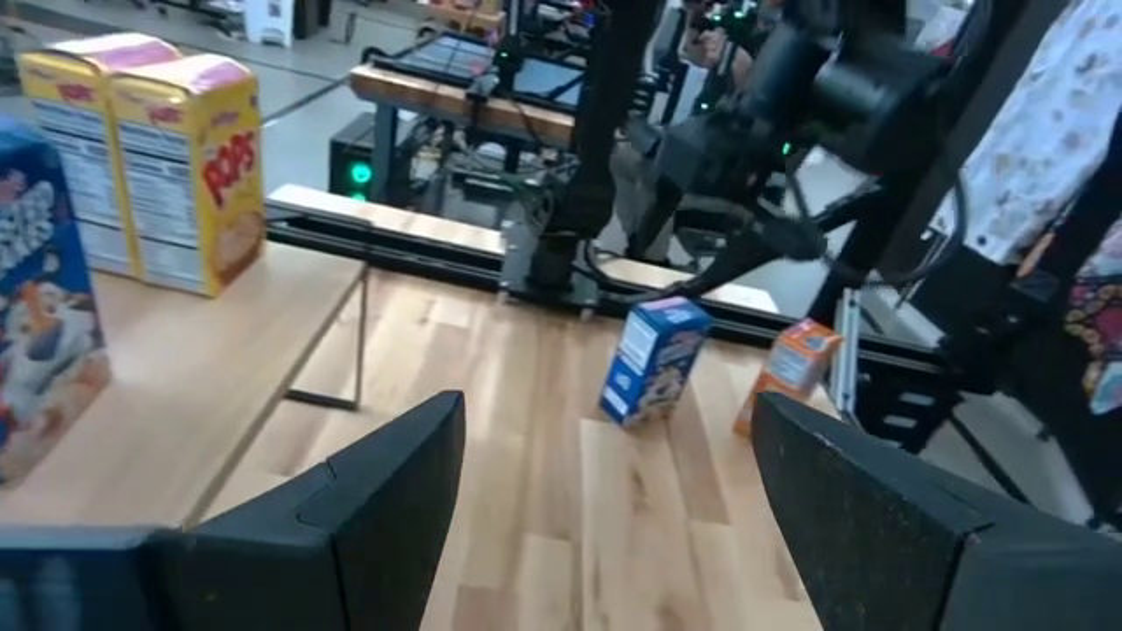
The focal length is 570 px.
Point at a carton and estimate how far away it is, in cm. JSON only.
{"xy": [184, 99], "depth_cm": 28.7}
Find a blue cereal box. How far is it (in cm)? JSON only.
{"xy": [668, 323], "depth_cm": 51.0}
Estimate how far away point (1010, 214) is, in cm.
260.7
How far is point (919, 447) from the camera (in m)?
0.828
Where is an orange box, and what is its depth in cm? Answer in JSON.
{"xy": [803, 347], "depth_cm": 53.1}
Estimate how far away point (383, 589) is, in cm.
7.1
